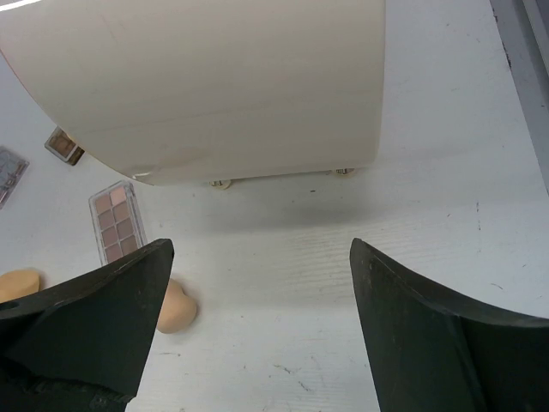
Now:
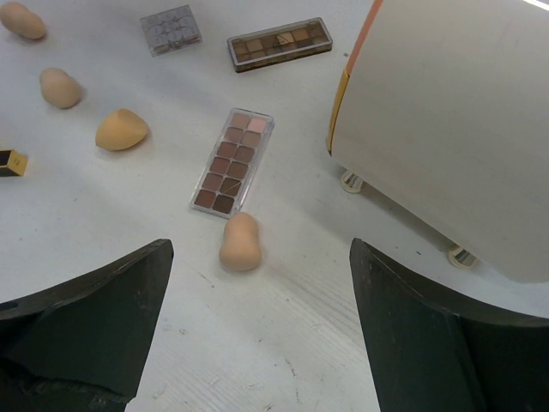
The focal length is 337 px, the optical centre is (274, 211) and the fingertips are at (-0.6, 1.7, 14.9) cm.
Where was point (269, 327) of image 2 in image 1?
[244, 350]
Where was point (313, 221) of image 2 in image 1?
[216, 235]
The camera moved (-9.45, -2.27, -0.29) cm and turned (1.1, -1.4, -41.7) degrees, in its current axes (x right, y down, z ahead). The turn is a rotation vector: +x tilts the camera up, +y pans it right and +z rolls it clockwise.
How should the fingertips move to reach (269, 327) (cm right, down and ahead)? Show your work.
Match in image 1: (244, 350)
Lens distortion: small
Corrected for the turn = (244, 350) rotated by (-1.1, 1.4, 41.7) degrees = (164, 304)
Shift in x = 164 − 269 = -105 px
Pixels from centre = 164 − 274 = -110 px
Depth = (focal length × move right − pixels from centre × move ahead) ÷ shift = (337 × (-9.45) − (-110) × (-0.29)) ÷ (-105) = (-3184.65 − 31.9) ÷ (-105) = -3216.55 ÷ (-105) = 30.6 cm
Right of the camera = (x − centre x) × depth ÷ focal length = (269 − 274) × 30.6 ÷ 337 = -0.5 cm
Down from the camera = (y − centre y) × depth ÷ focal length = (327 − 211) × 30.6 ÷ 337 = 10.5 cm
From the fingertips = (right, down, depth) − fingertips = (-0.5, 10.5, 30.6) − (-0.6, 1.7, 14.9) = (0.1, 8.8, 15.7) cm
Would closing now pinch that exact spot? no
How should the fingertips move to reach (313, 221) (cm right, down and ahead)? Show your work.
Match in image 1: (216, 235)
Lens distortion: small
Corrected for the turn = (216, 235) rotated by (-1.1, 1.4, 41.7) degrees = (220, 199)
Shift in x = 220 − 313 = -93 px
Pixels from centre = 220 − 274 = -54 px
Depth = (focal length × move right − pixels from centre × move ahead) ÷ shift = (337 × (-9.45) − (-54) × (-0.29)) ÷ (-93) = (-3184.65 − 15.66) ÷ (-93) = -3200.31 ÷ (-93) = 34.4 cm
Right of the camera = (x − centre x) × depth ÷ focal length = (313 − 274) × 34.4 ÷ 337 = 4.0 cm
Down from the camera = (y − centre y) × depth ÷ focal length = (221 − 211) × 34.4 ÷ 337 = 1.0 cm
From the fingertips = (right, down, depth) − fingertips = (4.0, 1.0, 34.4) − (-0.6, 1.7, 14.9) = (4.6, -0.7, 19.5) cm
Would closing now pinch that exact spot? no
